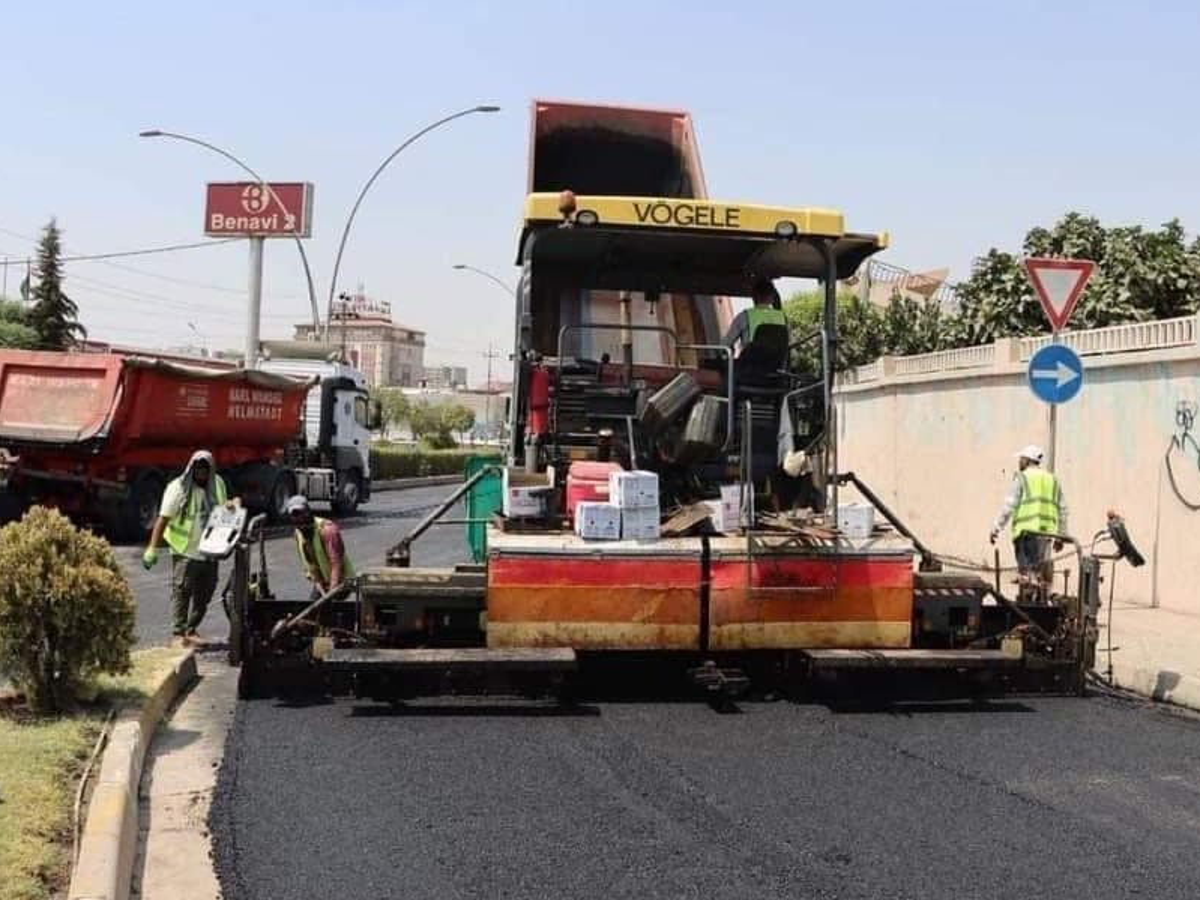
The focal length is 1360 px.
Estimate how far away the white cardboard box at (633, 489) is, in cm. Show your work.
Endpoints: (608, 489), (659, 489)
Actual size ≈ 27.2 cm
Size in the image = 659 - 608 = 51 px
Depth = focal length × actual size / size in the image = 1360 × 27.2 / 51 = 725.3 cm
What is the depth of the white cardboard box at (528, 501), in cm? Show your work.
Endpoints: (504, 502), (551, 503)
Actual size ≈ 25.4 cm
Size in the image = √((551 - 504)² + (503 - 502)²) = 47 px
Depth = focal length × actual size / size in the image = 1360 × 25.4 / 47 = 735.0 cm
